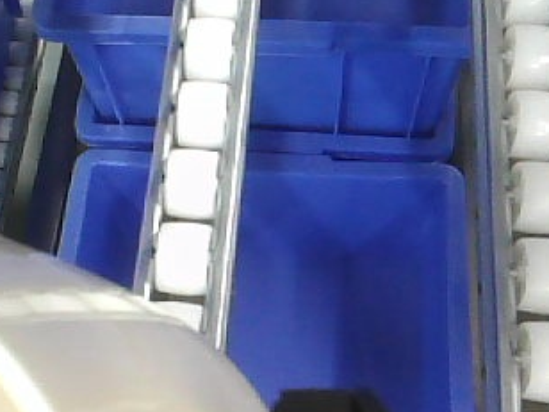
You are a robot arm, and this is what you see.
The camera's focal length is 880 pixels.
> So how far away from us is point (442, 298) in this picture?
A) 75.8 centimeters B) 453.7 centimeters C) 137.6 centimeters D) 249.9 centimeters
A
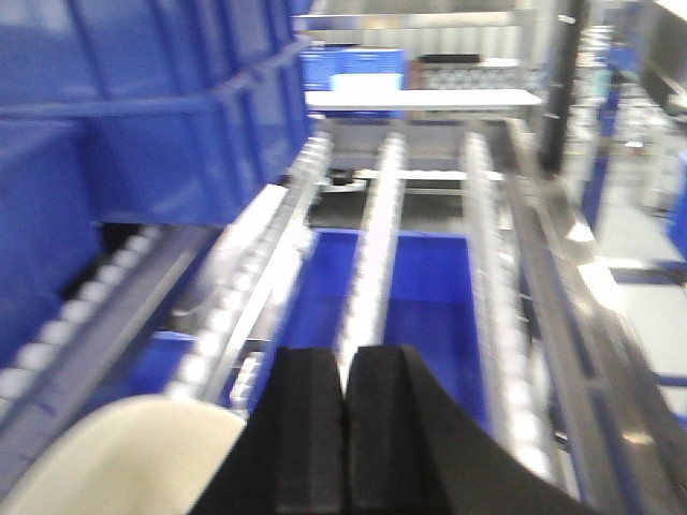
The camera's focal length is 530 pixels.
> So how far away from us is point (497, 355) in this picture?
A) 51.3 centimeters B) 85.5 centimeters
A
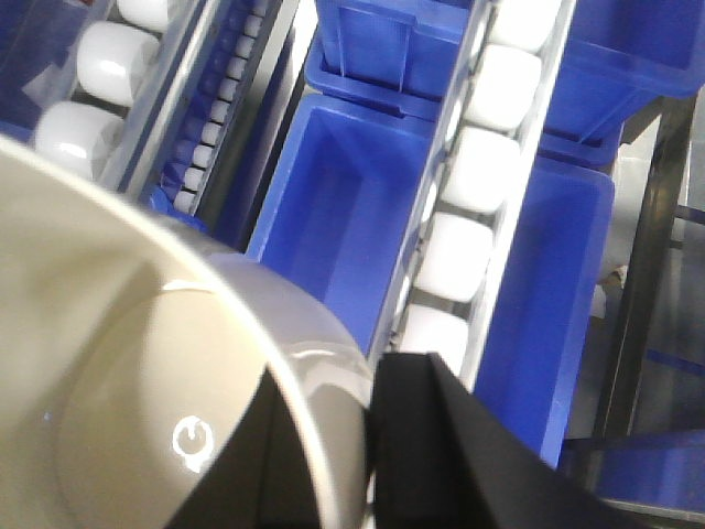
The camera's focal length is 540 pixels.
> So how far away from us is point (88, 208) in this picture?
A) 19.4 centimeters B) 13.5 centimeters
B
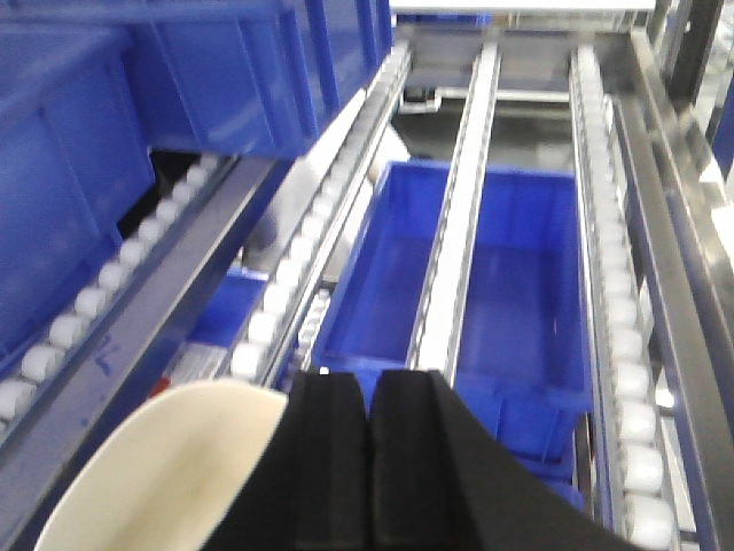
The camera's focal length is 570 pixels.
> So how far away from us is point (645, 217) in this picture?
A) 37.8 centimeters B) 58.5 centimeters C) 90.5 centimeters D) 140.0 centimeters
B
